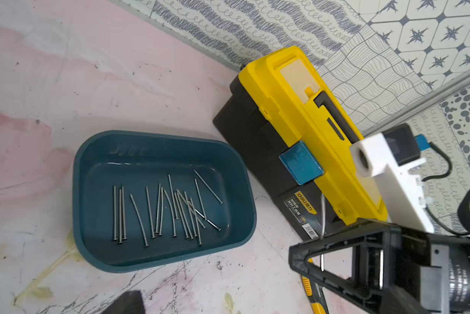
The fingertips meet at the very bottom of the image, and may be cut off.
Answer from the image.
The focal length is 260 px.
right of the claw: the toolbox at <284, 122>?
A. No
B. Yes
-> B
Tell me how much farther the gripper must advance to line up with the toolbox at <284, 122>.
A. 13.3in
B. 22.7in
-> A
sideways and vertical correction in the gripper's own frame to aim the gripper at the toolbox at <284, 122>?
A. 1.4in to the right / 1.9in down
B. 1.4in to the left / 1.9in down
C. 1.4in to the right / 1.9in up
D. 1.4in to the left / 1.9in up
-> A
